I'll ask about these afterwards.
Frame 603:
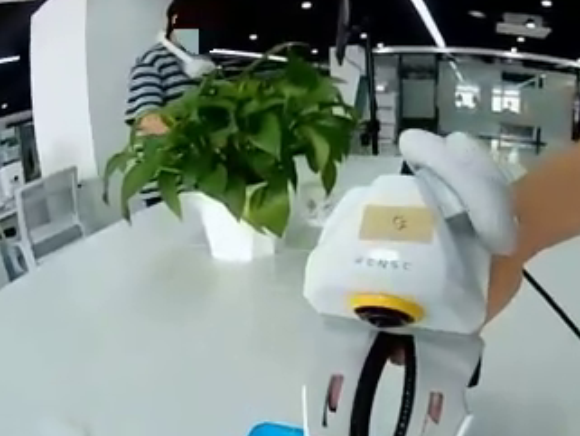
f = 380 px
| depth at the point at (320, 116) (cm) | 55 |
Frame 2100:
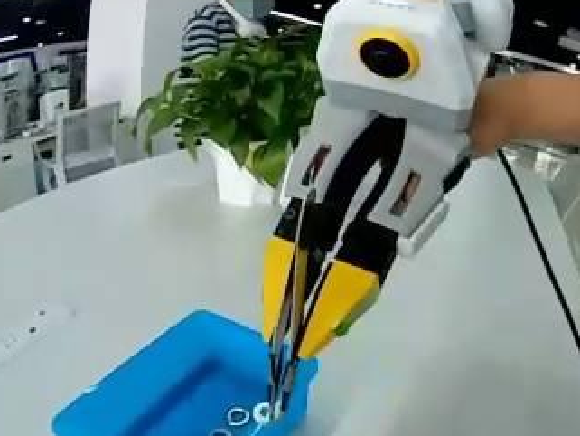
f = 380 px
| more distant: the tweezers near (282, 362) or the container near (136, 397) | container |
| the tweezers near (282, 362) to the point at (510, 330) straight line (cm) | 33 |
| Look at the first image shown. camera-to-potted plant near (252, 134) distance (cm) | 48 |
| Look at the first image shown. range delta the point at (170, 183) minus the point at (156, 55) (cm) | -79 |
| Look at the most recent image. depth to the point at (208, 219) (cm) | 66 |
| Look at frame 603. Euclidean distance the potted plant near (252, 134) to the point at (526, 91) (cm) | 598 |
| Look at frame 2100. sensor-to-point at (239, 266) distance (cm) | 50 |
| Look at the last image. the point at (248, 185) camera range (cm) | 71 |
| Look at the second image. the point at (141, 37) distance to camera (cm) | 268 |
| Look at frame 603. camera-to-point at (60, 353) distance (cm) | 42 |
